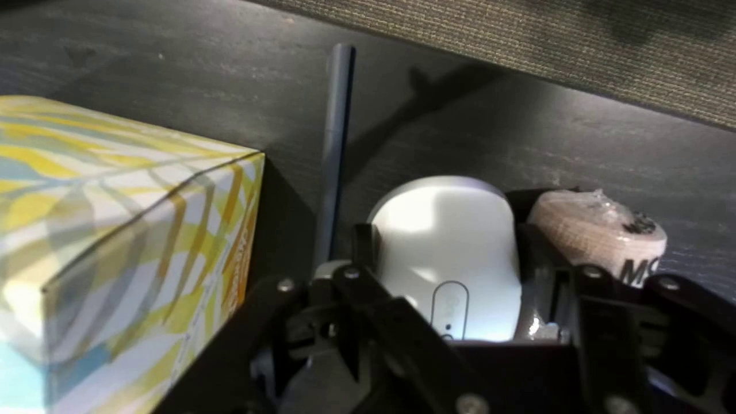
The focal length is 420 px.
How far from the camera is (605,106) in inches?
7.08

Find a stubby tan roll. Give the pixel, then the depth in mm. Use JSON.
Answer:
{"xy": [601, 230], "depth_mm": 154}

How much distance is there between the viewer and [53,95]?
0.648 feet

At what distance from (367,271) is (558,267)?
60mm

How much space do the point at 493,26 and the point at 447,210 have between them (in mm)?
779

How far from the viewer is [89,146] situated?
5.47 inches

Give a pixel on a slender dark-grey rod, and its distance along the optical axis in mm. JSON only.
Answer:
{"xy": [335, 152], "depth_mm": 190}

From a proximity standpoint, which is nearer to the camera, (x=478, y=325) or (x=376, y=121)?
(x=478, y=325)

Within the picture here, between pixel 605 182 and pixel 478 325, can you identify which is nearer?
pixel 478 325

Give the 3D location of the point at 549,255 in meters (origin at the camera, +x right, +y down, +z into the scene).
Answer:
(0.059, 0.015, 0.138)

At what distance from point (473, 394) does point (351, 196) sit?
136 millimetres

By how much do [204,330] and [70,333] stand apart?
8.2 centimetres

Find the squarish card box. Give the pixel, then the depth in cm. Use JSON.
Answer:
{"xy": [144, 241], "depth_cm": 10.7}

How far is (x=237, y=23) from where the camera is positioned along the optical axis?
0.593 feet

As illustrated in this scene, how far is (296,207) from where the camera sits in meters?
0.20

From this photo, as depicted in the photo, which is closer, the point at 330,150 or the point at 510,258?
the point at 510,258

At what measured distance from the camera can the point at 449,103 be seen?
0.18 meters

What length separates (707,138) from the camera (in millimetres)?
180

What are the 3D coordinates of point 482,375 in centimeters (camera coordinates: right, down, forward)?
(2.3, 3.4, 8.6)

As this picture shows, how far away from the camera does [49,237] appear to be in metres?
0.09
